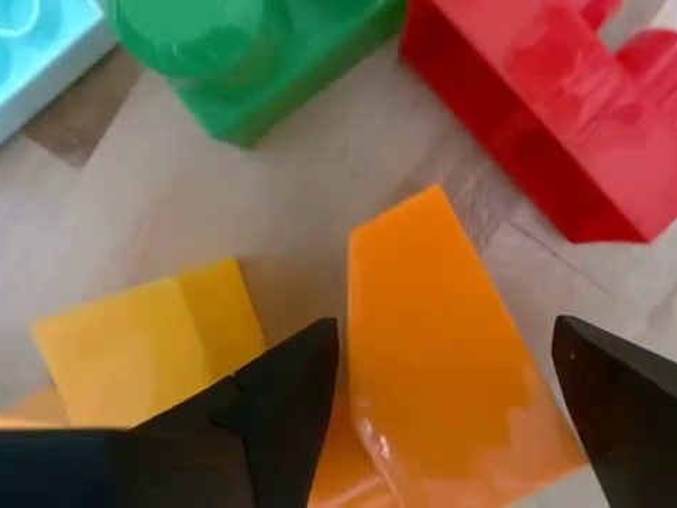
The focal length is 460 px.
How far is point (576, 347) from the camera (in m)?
0.093
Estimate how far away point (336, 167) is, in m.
0.113
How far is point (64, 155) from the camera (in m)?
0.113
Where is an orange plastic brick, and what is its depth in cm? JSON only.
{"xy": [432, 352], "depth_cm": 8.3}
